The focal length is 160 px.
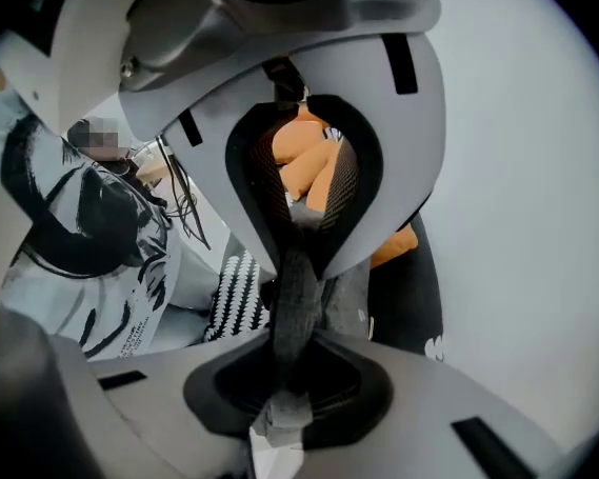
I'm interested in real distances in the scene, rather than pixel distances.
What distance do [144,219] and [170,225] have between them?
8.1 cm

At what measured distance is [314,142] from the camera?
0.906 metres

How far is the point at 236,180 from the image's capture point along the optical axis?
0.219ft

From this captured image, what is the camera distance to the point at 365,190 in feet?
0.207

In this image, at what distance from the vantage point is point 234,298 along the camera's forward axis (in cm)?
55.4

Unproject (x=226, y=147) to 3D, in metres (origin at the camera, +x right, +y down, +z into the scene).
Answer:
(-0.029, -0.037, 0.056)

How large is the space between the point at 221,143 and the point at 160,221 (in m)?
0.403

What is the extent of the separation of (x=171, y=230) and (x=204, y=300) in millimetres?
318

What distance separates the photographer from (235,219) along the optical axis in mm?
83

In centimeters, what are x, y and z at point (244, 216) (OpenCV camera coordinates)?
(-2.8, -1.2, 8.0)

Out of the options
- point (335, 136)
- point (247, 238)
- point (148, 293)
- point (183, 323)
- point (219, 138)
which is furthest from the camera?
point (335, 136)

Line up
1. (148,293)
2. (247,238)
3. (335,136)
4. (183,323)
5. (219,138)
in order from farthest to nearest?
(335,136) > (183,323) > (148,293) > (247,238) > (219,138)

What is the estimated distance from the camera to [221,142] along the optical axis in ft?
0.180

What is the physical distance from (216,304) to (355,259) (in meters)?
0.635

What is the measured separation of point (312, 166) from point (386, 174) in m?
0.735

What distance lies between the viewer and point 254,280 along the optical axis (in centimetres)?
57.8

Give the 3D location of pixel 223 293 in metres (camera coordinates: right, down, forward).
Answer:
(-0.299, 0.212, 0.571)

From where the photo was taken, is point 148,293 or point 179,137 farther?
point 148,293

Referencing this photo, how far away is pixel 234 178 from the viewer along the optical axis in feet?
0.215

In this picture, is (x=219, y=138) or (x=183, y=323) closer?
(x=219, y=138)

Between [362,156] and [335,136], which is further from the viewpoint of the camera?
[335,136]

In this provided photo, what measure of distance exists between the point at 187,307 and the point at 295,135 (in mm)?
1137

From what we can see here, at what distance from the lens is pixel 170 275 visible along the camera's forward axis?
0.309 metres
